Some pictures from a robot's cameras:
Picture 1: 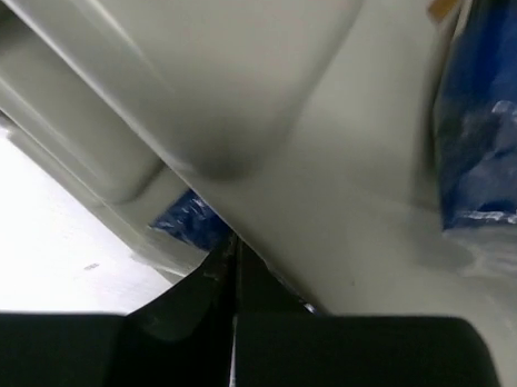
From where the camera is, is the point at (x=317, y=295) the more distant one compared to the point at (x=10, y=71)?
No.
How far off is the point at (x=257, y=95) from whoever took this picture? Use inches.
3.1 inches.
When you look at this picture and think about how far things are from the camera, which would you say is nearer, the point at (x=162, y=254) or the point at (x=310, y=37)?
The point at (x=310, y=37).
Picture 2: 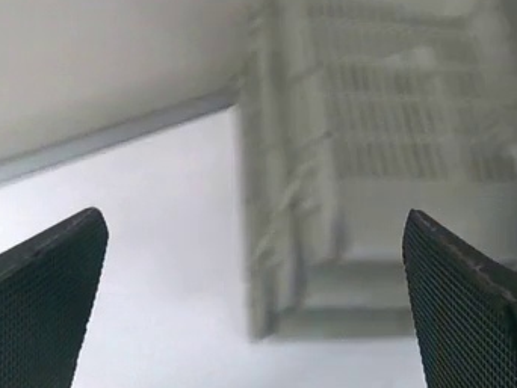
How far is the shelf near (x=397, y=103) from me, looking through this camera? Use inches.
19.1 inches.
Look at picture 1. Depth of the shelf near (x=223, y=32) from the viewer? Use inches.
3.0 inches.
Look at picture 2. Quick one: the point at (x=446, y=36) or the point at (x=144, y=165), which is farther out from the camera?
The point at (x=144, y=165).
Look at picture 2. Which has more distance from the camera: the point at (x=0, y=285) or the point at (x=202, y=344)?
The point at (x=202, y=344).
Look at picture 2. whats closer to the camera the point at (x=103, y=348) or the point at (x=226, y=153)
The point at (x=103, y=348).
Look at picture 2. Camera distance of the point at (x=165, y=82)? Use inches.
26.2 inches.
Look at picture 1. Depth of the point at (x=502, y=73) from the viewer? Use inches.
3.1 inches.
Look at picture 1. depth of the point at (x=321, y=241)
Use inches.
3.6 inches.
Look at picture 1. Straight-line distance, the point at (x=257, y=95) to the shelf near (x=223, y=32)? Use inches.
0.5 inches.
